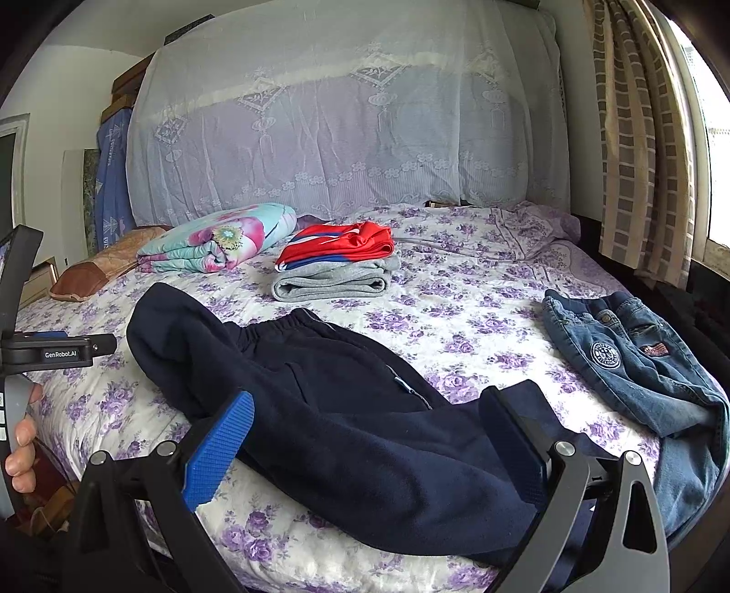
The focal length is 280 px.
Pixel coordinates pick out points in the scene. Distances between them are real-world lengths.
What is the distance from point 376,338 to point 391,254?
215 mm

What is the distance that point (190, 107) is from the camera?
0.743m

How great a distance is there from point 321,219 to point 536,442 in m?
0.992

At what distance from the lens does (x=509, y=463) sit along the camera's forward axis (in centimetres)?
7.7

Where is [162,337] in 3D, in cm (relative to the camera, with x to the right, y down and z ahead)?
(-19.1, 2.4, 21.3)

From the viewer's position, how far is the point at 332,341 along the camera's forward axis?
34.4cm

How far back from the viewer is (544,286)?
0.542m

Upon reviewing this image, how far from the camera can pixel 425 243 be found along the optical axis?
2.479ft

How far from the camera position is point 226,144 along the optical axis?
837 millimetres

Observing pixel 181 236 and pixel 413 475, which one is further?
pixel 181 236

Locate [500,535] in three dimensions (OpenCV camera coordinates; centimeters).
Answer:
(7.8, 13.0, 11.0)

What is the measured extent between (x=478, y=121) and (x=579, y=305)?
66.6cm

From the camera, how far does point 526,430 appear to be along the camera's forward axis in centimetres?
7.4

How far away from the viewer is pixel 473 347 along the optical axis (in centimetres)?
35.1

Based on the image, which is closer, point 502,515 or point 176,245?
point 502,515

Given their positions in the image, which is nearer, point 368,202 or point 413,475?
point 413,475

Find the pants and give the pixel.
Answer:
(342, 411)

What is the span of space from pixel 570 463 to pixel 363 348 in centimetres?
28.7

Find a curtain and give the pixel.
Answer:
(648,137)
